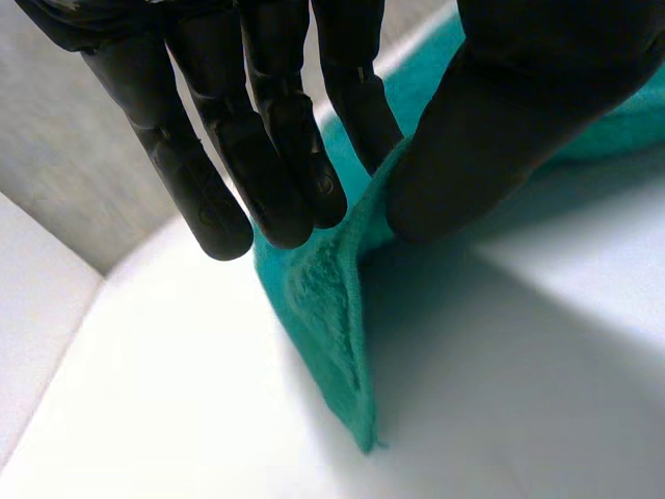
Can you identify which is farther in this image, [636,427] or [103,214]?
[103,214]

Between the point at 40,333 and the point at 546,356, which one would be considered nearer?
the point at 546,356

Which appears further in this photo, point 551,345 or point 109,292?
point 109,292

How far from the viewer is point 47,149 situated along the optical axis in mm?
539

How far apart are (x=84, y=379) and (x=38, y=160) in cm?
35.6

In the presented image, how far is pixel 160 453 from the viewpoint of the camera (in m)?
0.21

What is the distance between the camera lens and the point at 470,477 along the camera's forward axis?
0.417 feet

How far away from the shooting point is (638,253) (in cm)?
15.0

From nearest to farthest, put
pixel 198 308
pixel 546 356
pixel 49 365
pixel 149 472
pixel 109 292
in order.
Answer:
1. pixel 546 356
2. pixel 149 472
3. pixel 198 308
4. pixel 49 365
5. pixel 109 292

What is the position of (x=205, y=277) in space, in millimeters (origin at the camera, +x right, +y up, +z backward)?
(-113, -21, -358)

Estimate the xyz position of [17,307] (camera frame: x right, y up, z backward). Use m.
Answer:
(-0.335, -0.057, -0.427)

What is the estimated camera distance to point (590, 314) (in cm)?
14.3

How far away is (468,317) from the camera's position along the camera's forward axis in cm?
17.0

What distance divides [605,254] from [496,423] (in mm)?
79

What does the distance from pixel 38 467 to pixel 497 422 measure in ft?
0.99

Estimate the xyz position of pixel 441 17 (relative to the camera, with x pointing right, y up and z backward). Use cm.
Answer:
(15.9, 34.8, -59.8)

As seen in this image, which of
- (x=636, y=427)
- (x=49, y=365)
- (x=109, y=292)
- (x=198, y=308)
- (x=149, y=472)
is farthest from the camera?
(x=109, y=292)

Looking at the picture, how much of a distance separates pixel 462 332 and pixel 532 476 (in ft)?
0.19

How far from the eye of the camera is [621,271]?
0.15 meters

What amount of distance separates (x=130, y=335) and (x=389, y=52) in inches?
20.33

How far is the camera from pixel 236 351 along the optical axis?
247 mm

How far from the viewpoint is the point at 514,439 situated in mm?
128

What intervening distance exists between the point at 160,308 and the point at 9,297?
0.644 ft
